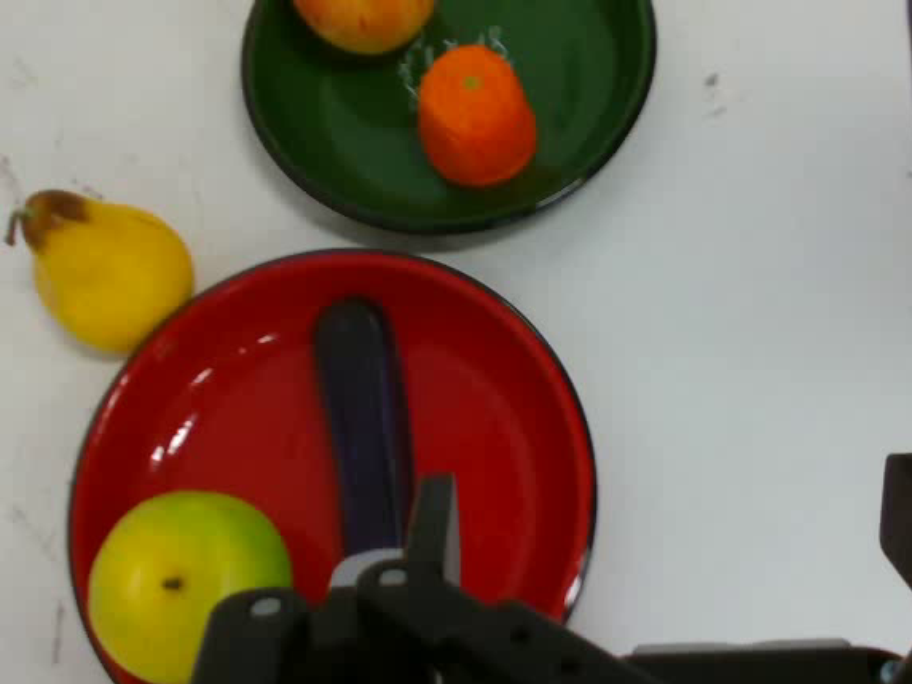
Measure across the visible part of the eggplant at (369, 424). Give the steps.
True size: about 3.8 cm
Edge pixels: (327, 431), (409, 418)
Apparent size = sqrt((409 - 327)^2 + (431 - 418)^2) = 83 px
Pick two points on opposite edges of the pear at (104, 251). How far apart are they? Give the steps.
True size: about 6.7 cm
Edge pixels: (45, 306), (147, 213)
Apparent size = sqrt((147 - 45)^2 + (306 - 213)^2) = 138 px
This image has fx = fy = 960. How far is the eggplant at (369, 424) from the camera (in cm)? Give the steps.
Depth = focal length * true size / apparent size = 960 * 3.8 / 83 = 44.0 cm
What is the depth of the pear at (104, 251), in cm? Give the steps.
Depth = focal length * true size / apparent size = 960 * 6.7 / 138 = 46.6 cm
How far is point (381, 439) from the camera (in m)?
0.44
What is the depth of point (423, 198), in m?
0.50
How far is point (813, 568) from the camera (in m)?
0.44
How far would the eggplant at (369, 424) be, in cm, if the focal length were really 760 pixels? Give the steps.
Depth = focal length * true size / apparent size = 760 * 3.8 / 83 = 34.8 cm
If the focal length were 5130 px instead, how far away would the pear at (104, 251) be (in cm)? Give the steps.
Depth = focal length * true size / apparent size = 5130 * 6.7 / 138 = 249.1 cm
